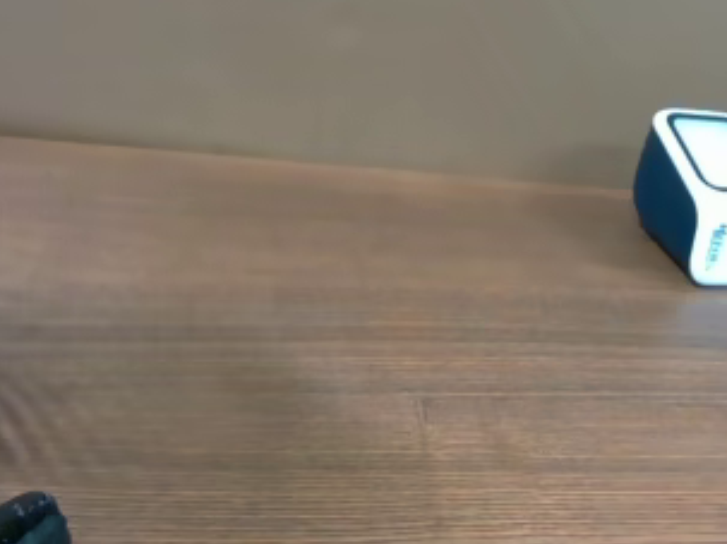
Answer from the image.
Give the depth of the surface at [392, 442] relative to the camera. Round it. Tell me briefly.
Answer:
36 cm.
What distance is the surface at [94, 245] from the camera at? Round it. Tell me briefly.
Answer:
48 cm from the camera.
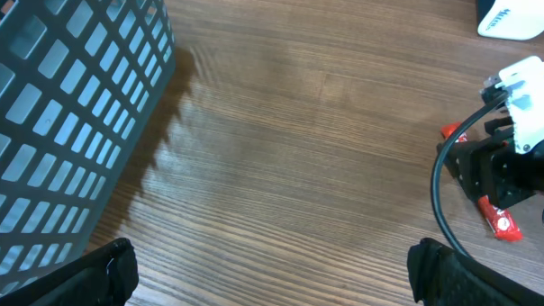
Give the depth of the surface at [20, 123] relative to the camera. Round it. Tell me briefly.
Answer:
20 cm.
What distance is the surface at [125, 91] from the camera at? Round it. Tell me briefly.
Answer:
30 cm from the camera.
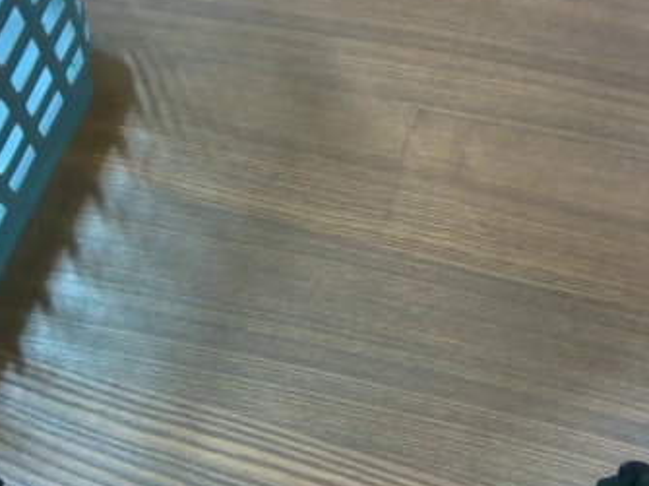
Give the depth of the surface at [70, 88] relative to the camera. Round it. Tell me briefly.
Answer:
37 cm.
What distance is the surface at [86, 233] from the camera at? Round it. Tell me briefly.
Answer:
38 cm from the camera.
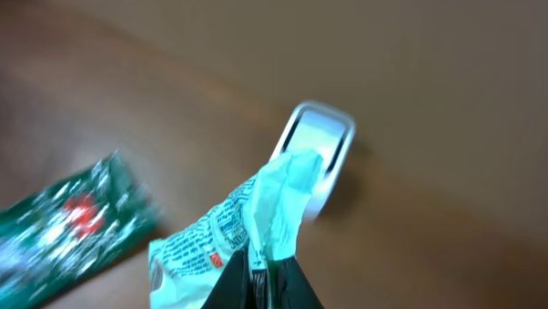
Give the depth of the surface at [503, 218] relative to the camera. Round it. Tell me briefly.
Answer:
44 cm.
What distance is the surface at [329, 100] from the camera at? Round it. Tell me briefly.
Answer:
47 cm from the camera.
